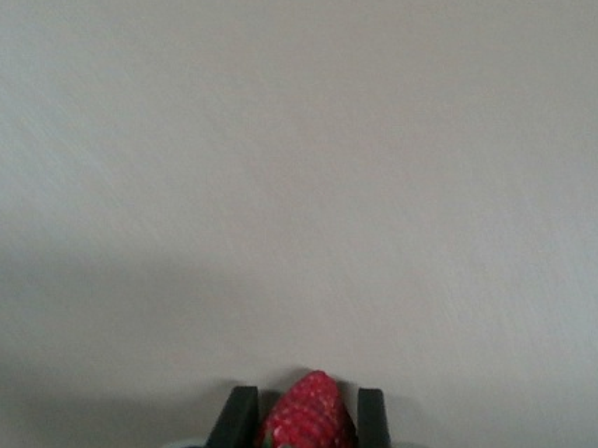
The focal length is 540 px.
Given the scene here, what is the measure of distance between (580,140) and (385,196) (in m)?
0.07

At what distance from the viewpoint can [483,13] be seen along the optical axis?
176 millimetres

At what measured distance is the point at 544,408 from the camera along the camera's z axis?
16.3 centimetres

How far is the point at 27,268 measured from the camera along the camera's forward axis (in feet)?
0.55

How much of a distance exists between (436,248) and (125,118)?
4.11 inches

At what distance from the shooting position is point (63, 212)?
0.17 m

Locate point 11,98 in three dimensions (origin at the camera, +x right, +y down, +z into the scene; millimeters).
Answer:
(-87, -38, 172)

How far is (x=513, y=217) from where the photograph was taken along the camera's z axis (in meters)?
0.17

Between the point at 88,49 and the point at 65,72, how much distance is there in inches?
0.39

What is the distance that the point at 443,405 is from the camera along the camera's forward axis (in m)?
0.16

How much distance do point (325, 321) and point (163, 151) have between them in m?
0.07

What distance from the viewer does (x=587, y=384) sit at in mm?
164

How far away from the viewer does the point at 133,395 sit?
163 mm

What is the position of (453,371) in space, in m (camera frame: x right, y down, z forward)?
(0.048, 0.046, 0.164)

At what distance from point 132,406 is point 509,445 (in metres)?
0.12

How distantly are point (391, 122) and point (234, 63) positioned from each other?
5.3 centimetres

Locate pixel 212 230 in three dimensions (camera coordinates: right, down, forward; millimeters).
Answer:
(-26, 2, 168)

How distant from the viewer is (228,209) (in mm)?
169
